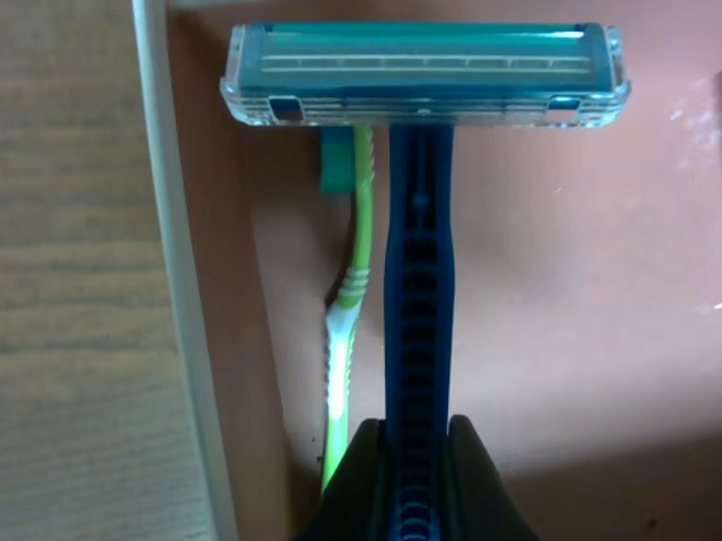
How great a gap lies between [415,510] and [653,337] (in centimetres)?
14.2

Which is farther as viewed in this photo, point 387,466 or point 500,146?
point 500,146

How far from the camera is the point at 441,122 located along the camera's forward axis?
0.070 meters

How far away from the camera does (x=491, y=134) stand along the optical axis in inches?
6.90

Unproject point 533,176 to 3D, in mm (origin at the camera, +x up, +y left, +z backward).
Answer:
(35, -64, -176)

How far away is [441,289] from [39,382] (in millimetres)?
155

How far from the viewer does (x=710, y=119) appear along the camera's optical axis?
179 millimetres

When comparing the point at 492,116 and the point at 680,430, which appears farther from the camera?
the point at 680,430

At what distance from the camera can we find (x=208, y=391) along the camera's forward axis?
0.092m

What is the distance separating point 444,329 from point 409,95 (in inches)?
1.41

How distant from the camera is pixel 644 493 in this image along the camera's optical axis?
0.180m

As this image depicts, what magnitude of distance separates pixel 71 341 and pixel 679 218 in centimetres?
22.4

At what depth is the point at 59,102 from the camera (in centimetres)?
16.9

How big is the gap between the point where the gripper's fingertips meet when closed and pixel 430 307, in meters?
0.033

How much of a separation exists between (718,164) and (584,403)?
10.8 cm

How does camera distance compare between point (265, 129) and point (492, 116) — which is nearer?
point (492, 116)

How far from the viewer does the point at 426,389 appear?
80 millimetres

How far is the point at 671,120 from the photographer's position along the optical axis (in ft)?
0.586

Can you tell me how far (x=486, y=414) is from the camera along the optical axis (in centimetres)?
17.7

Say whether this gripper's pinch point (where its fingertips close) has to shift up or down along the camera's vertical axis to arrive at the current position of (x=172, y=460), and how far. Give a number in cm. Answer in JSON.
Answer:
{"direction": "down", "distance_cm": 3.1}

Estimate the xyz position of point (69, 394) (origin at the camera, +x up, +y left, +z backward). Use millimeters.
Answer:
(-41, 97, -170)

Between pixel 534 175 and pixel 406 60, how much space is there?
0.408 feet

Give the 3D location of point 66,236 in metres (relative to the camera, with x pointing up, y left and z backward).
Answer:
(0.011, 0.097, -0.170)

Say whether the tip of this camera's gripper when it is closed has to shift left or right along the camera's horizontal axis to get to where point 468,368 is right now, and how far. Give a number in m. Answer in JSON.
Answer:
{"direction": "right", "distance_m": 0.032}

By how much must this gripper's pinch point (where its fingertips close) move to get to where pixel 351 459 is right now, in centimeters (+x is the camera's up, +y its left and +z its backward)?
(0.5, 0.9, 2.0)
